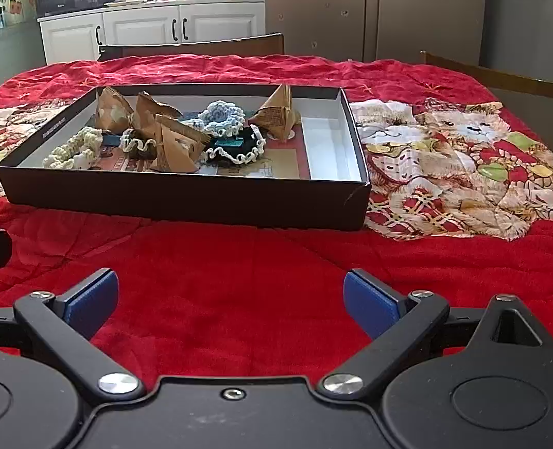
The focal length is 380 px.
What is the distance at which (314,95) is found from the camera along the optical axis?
437 millimetres

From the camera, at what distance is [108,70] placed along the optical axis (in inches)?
24.66

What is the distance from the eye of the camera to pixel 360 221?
28.1 centimetres

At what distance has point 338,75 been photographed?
1.974ft

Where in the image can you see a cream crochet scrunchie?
[75, 154]

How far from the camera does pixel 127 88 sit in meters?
0.442

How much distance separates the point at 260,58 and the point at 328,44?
863mm

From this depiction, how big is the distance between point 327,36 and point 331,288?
4.495 feet

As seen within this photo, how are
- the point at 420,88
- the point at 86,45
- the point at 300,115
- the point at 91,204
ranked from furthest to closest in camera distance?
the point at 86,45 → the point at 420,88 → the point at 300,115 → the point at 91,204

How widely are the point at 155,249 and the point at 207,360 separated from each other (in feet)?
0.331

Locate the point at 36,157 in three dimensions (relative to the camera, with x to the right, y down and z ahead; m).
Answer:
(-0.246, -0.064, 0.335)

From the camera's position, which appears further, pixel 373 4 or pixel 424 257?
pixel 373 4

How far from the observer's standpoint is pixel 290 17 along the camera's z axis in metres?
1.335

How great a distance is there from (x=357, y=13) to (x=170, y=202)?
1.347 meters

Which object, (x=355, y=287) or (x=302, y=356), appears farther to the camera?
(x=302, y=356)

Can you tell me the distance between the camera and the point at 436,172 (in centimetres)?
35.6

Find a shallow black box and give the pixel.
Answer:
(184, 203)

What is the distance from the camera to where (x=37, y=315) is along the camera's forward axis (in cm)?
7.2

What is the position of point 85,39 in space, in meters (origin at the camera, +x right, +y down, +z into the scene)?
(-1.048, -1.009, 1.755)
